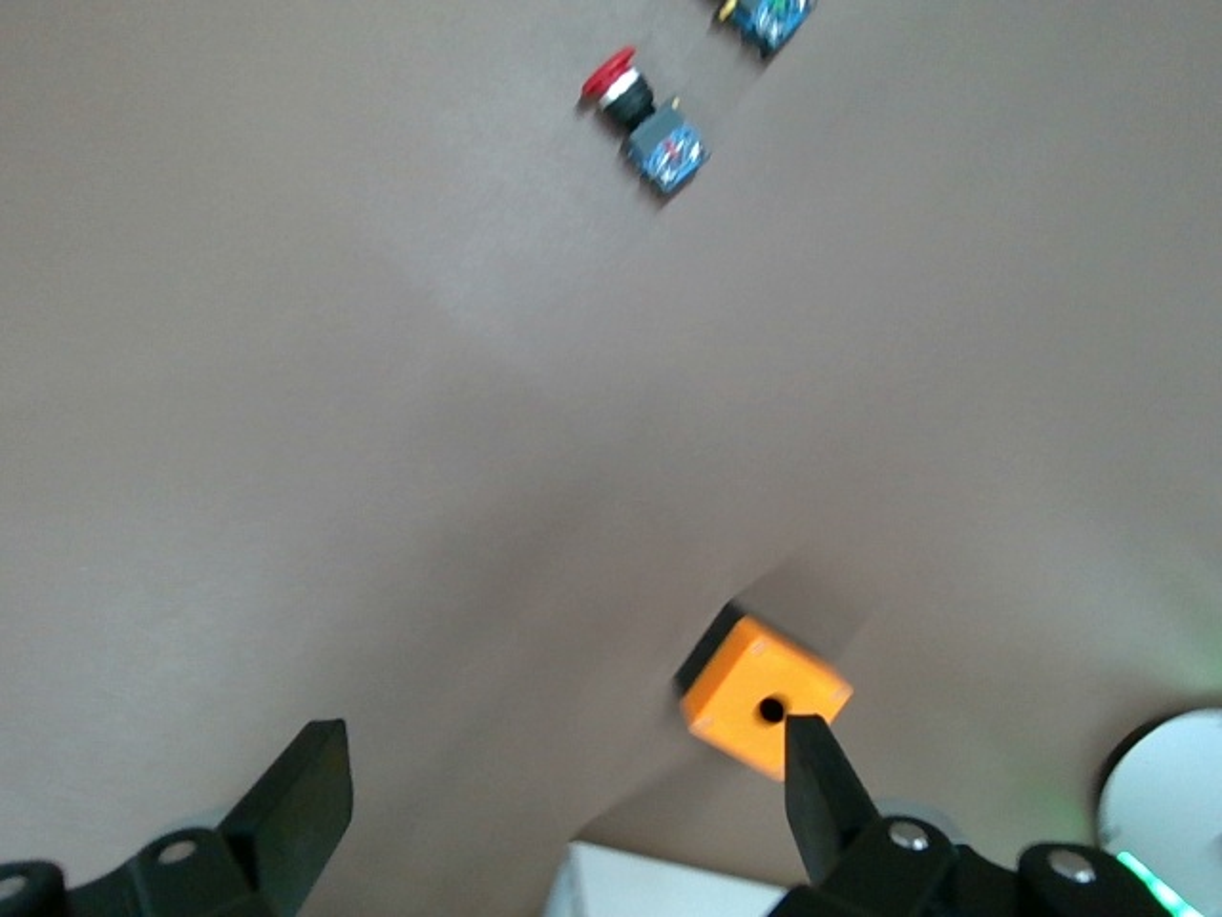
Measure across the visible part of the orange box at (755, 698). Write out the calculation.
Physical span ≈ 8.1 cm
Edges: (722, 750), (791, 642)
Span in pixels = sqrt((791 - 722)^2 + (750 - 642)^2) = 128 px
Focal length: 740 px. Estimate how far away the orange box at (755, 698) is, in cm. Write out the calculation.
Depth = focal length * physical span / span in pixels = 740 * 8.1 / 128 = 46.8 cm
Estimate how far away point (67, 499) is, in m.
0.447
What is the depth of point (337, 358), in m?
0.450
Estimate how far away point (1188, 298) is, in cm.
51.3
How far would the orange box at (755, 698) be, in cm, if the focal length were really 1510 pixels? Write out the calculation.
Depth = focal length * physical span / span in pixels = 1510 * 8.1 / 128 = 95.6 cm
